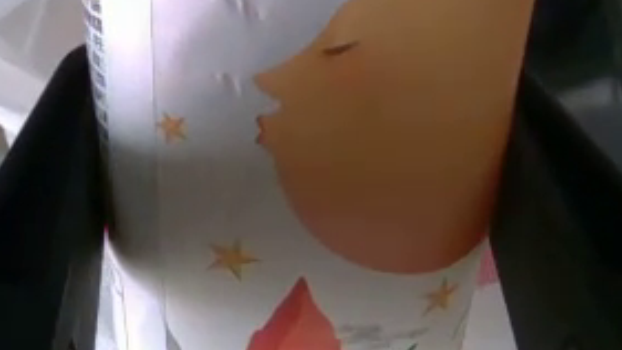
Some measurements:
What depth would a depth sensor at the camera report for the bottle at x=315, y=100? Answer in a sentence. I'd estimate 0.082m.
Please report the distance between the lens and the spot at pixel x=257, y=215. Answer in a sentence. That's 0.091m.
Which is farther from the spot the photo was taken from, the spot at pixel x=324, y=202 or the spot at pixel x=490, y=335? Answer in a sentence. The spot at pixel x=490, y=335 is farther.
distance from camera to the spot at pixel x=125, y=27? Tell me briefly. 0.080m from the camera.
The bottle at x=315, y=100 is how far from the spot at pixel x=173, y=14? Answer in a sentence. I get 0.018m.
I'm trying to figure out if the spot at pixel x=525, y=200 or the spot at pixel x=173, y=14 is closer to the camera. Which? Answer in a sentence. Pretty sure it's the spot at pixel x=173, y=14.
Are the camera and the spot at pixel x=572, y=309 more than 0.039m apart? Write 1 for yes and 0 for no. 1
